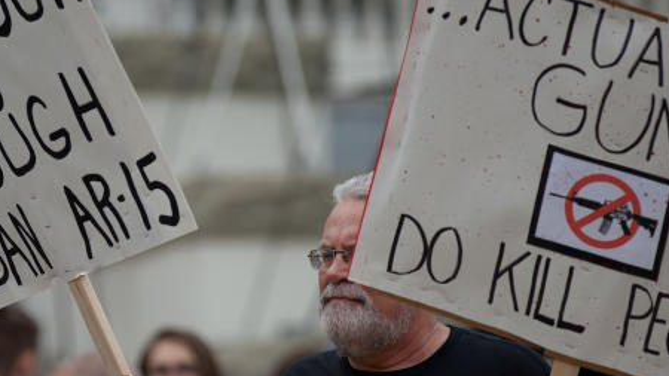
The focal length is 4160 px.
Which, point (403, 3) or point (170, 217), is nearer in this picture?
point (170, 217)

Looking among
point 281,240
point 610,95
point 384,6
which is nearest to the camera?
point 610,95

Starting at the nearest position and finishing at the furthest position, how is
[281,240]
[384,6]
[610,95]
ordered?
[610,95], [281,240], [384,6]

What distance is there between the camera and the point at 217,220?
67.9 feet

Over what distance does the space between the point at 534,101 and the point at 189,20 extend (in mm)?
15377

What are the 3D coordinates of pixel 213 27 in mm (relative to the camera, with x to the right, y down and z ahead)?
(-746, -989, 25611)

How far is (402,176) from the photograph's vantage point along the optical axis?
27.7 feet

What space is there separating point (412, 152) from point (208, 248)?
12.2 meters

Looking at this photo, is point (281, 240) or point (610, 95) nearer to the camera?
point (610, 95)

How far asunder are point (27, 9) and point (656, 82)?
169cm

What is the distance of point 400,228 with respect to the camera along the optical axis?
8422 millimetres

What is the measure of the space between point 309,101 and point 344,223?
13208 millimetres

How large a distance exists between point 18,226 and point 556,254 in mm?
1537

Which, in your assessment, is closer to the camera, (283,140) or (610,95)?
(610,95)

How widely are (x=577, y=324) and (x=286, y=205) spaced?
12696 millimetres

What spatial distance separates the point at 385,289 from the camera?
8380 mm

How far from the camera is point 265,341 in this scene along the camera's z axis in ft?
66.0

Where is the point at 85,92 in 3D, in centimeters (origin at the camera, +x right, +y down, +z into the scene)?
(-56, -21, 933)

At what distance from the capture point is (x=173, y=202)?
9.22m

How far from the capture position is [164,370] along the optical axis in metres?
14.2

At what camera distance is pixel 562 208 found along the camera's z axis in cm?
840

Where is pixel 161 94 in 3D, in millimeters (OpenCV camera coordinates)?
(-902, -488, 21661)

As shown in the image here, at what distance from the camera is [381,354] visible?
29.7 feet
